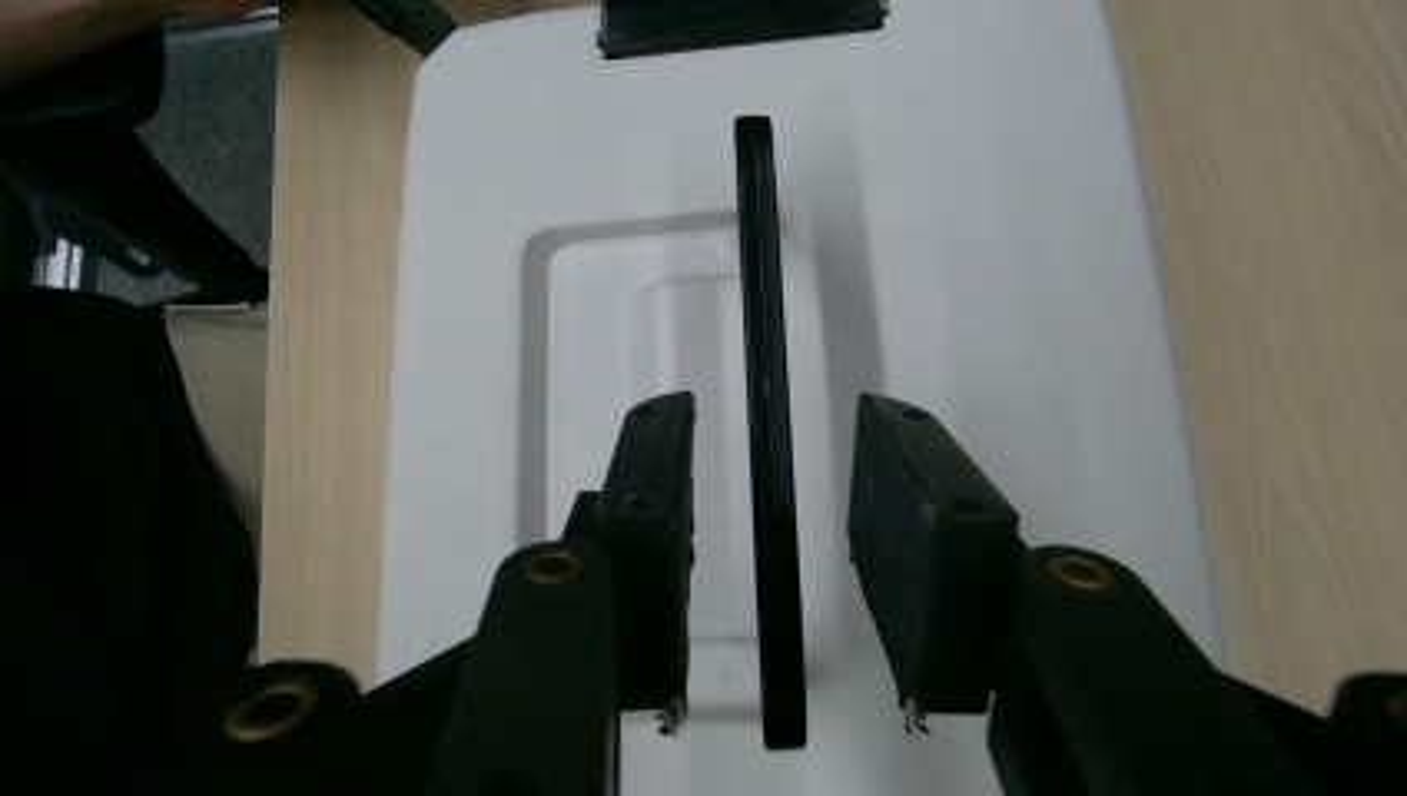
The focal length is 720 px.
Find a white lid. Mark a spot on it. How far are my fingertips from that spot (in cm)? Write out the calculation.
Where the fingertips would meet: pixel (758, 453), depth ≈ 11.2 cm
White lid: pixel (980, 250), depth ≈ 15.4 cm
Forward = object depth − fingertip depth = 15.4 − 11.2 = 4.2 cm
Right of the fingertips ≈ 5.1 cm
Down from the fingertips ≈ -4.0 cm
Distance = √(forward² + right² + down²) = √(4.2² + 5.1² + (-4.0)²) = 7.7 cm
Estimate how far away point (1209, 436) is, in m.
0.281
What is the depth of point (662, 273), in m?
0.168
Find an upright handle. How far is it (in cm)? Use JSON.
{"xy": [761, 333], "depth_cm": 11.6}
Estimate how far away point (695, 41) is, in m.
0.170
